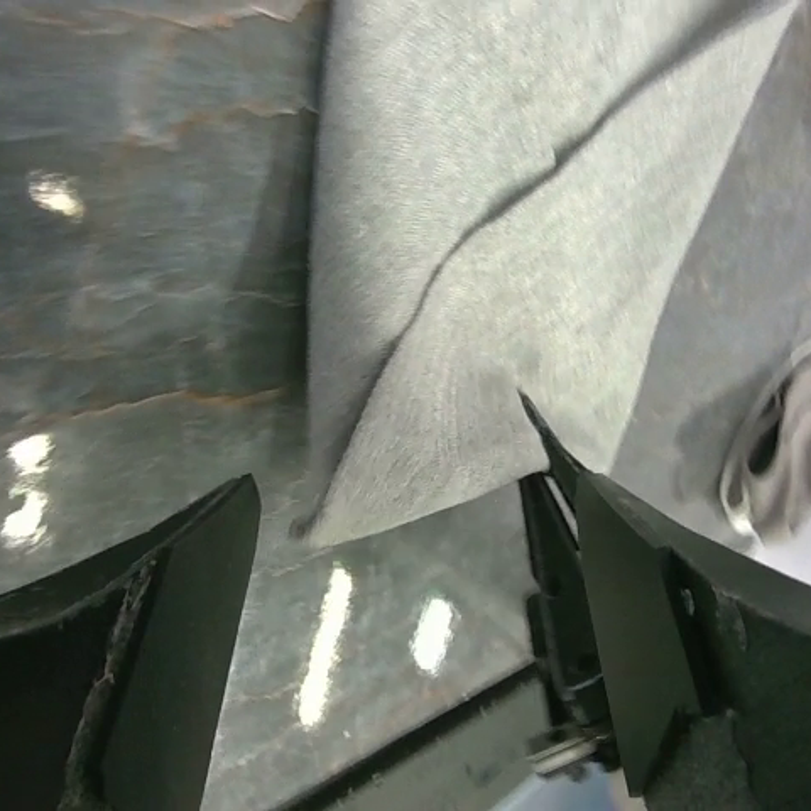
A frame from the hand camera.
Question: How far to the side of the end effector does the cloth near (521, 152) lie? Tell me briefly.
Answer: Approximately 3.4 cm to the right.

Question: Still short of the cloth near (521, 152) after the jaws advance 9 cm straight ahead?
Answer: yes

